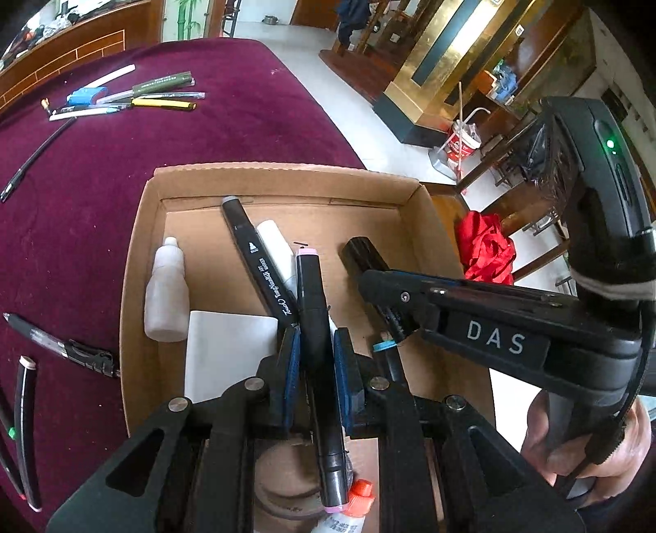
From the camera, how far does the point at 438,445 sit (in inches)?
2.26

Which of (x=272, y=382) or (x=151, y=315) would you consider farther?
(x=151, y=315)

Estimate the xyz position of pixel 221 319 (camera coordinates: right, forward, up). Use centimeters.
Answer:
(-4.6, 11.7, -2.4)

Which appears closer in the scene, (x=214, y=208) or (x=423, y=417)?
(x=423, y=417)

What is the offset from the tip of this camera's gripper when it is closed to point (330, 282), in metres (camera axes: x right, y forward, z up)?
(0.010, 0.038, 0.026)

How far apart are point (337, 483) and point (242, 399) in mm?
67

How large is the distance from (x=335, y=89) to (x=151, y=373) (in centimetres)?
240.3

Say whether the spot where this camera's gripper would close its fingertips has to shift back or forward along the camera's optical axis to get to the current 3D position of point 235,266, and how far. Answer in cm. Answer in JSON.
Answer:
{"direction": "forward", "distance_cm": 2.7}

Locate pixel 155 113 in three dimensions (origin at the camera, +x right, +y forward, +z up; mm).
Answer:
(-180, 202, 176)

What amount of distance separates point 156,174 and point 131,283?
71 millimetres

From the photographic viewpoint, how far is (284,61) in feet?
6.199

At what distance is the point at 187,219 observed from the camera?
16.2cm

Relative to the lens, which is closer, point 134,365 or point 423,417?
point 423,417

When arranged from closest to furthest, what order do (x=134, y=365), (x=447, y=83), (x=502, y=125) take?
(x=134, y=365) → (x=447, y=83) → (x=502, y=125)

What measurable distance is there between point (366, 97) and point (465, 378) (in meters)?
2.445

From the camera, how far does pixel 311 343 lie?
11.7cm

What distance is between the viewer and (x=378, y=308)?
0.153m

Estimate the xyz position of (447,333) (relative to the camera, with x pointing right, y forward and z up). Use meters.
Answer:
(0.042, 0.071, -0.020)

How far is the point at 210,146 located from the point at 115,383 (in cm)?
20.9

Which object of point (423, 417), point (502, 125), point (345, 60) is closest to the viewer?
point (423, 417)

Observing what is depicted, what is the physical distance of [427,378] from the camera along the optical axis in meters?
0.158

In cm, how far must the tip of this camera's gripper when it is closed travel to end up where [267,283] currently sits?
4.0

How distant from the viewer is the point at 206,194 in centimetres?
15.6

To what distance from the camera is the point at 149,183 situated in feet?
0.423

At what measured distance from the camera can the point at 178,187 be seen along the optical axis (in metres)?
0.144

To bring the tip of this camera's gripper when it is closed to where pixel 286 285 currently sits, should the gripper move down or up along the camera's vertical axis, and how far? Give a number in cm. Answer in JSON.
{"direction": "up", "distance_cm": 2.6}

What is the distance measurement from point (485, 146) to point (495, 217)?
2.405 metres
